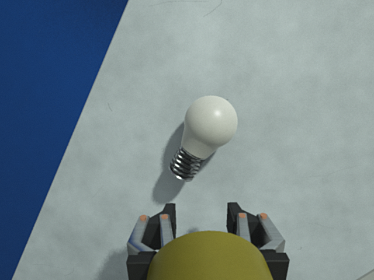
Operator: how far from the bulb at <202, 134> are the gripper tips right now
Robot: roughly 66 mm
